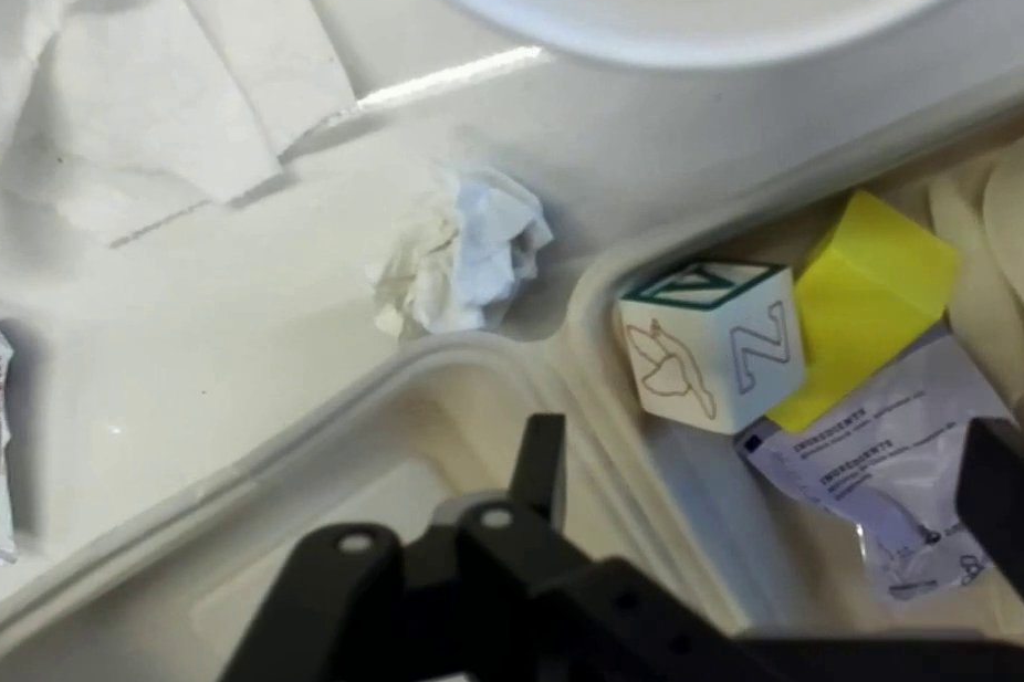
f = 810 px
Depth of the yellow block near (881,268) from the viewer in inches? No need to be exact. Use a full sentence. The camera is separated from the yellow block near (881,268) by 7 inches.
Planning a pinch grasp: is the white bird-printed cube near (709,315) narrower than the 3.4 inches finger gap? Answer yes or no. Yes.
